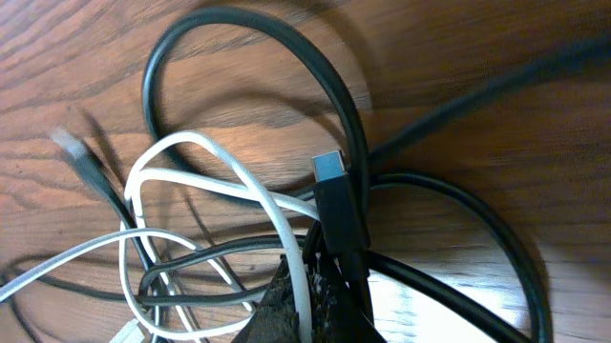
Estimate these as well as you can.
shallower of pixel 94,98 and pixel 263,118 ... Pixel 263,118
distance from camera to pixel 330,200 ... 7.9 centimeters
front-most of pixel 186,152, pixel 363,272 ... Pixel 363,272
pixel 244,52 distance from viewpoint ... 9.4 centimeters
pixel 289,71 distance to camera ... 8.9 centimeters
